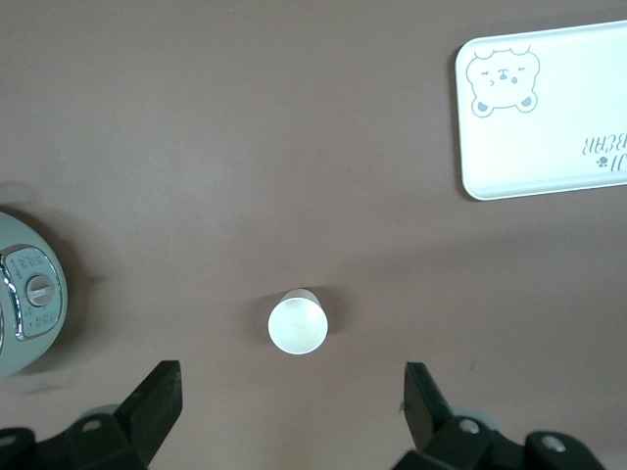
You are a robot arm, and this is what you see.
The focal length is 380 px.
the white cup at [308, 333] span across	7.5 cm
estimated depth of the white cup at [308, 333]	49.1 cm
